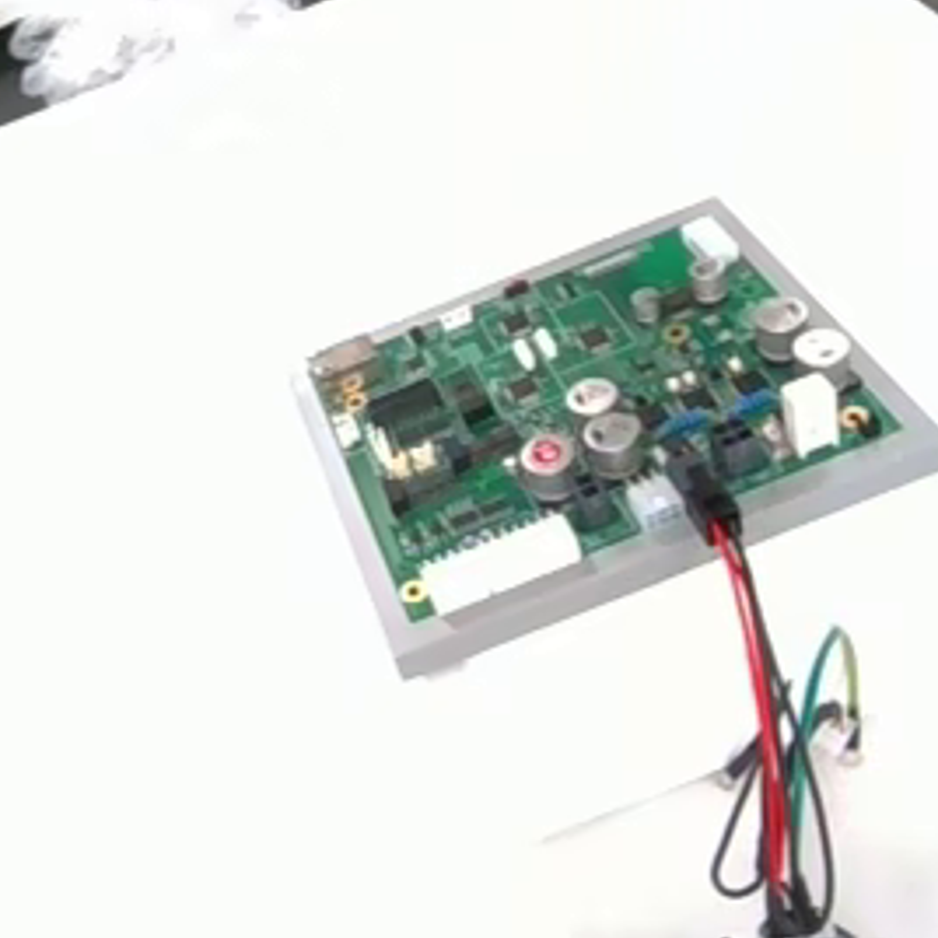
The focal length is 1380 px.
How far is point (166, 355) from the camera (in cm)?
86.3
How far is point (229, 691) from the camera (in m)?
0.653
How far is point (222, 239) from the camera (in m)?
0.944
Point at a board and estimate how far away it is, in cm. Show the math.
Location: (568, 428)
Endpoints: (347, 520), (840, 329)
Apparent size = √((840 − 347)² + (520 − 329)²) = 529 px
Actual size ≈ 19.2 cm
Distance = focal length × actual size ÷ apparent size = 1380 × 19.2 ÷ 529 = 50.1 cm
